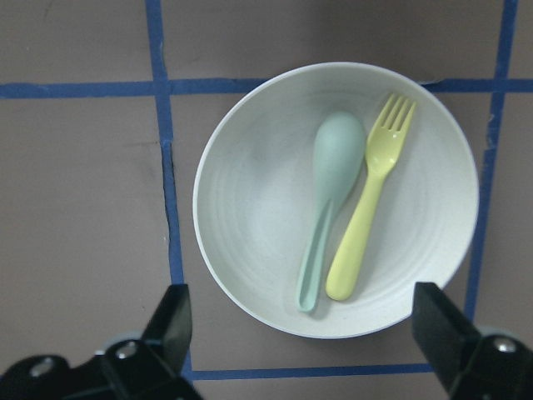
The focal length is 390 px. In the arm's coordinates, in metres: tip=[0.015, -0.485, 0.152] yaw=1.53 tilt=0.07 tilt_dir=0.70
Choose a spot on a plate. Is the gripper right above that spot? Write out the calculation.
Plate: at (251, 209)
Where the gripper would land: (283, 201)
Gap right in the image ~ -0.025 m
Gap up in the image ~ -0.004 m
Image right, in the arm's axes = (cos(yaw), sin(yaw)) = (cos(1.53), sin(1.53)) = (0.041, 0.999)
Image up, in the arm's axes = (-sin(yaw), cos(yaw)) = (-0.999, 0.041)
Move = gap right * image right + gap up * image up = -0.025 * (0.041, 0.999) + (-0.004) * (-0.999, 0.041) = (0.003, -0.025) m
Target = tip + move = (0.015, -0.485) + (0.003, -0.025) = (0.018, -0.510) m
Distance to move = sqrt(0.003**2 + (-0.025)**2) = 0.025 m
Lined up (within 0.02 m)? 0.025 >= 0.02, so no
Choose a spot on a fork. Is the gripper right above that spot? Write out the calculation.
Fork: at (366, 209)
Where the gripper would land: (283, 201)
Gap right in the image ~ 0.060 m
Gap up in the image ~ -0.004 m
Image right, in the arm's axes = (cos(yaw), sin(yaw)) = (cos(1.53), sin(1.53)) = (0.041, 0.999)
Image up, in the arm's axes = (-sin(yaw), cos(yaw)) = (-0.999, 0.041)
Move = gap right * image right + gap up * image up = 0.060 * (0.041, 0.999) + (-0.004) * (-0.999, 0.041) = (0.006, 0.060) m
Target = tip + move = (0.015, -0.485) + (0.006, 0.060) = (0.021, -0.425) m
Distance to move = sqrt(0.006**2 + 0.060**2) = 0.060 m
Lined up (within 0.02 m)? 0.060 >= 0.02, so no
